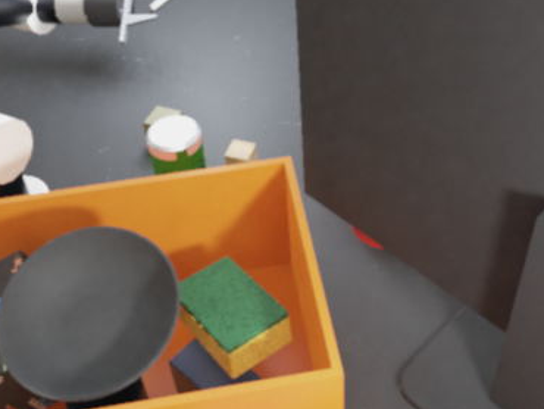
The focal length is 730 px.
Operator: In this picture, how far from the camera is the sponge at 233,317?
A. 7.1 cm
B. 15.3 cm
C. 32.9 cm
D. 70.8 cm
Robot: D
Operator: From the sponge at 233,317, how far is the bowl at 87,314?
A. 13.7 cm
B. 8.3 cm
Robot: A
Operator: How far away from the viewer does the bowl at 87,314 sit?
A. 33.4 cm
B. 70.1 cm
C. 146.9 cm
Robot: B
